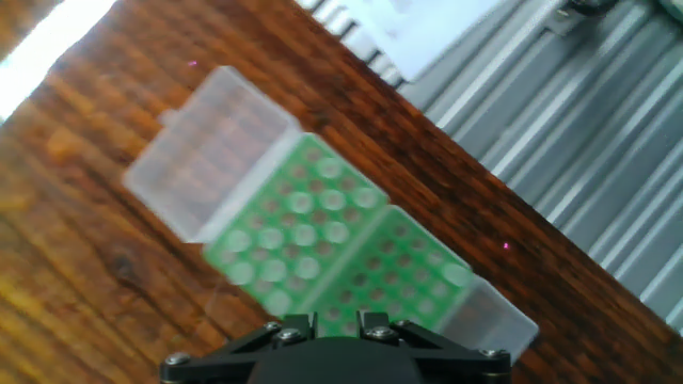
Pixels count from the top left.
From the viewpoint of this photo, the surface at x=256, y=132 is forty-eight centimetres away.
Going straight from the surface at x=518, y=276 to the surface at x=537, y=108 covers eighteen centimetres.
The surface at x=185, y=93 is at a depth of forty-nine centimetres.
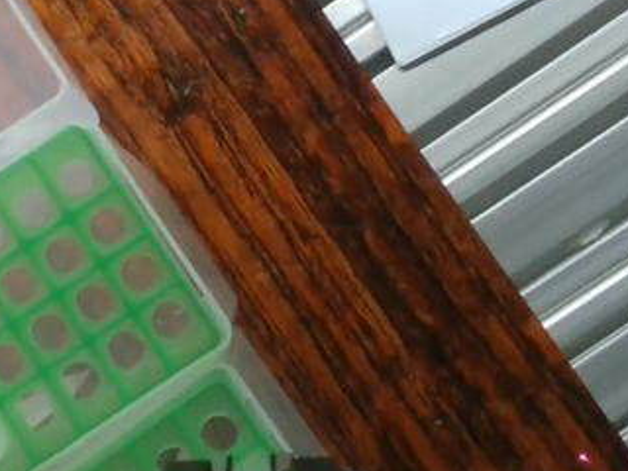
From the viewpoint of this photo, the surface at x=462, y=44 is forty-one centimetres away.
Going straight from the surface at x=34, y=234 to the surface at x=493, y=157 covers twenty-two centimetres.
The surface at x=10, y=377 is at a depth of twenty-seven centimetres.
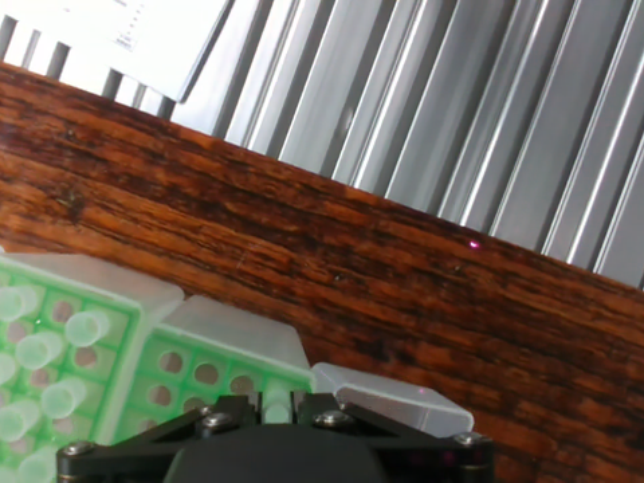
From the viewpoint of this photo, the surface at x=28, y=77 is forty centimetres away.
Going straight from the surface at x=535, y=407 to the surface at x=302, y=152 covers twenty-four centimetres.
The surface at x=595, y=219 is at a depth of forty-four centimetres.
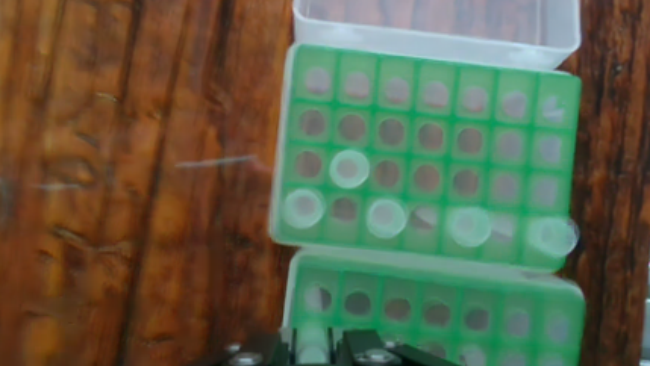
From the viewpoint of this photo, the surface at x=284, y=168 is twenty-eight centimetres away.
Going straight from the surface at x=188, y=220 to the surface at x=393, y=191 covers eighteen centimetres.
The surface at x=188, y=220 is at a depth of forty-two centimetres.
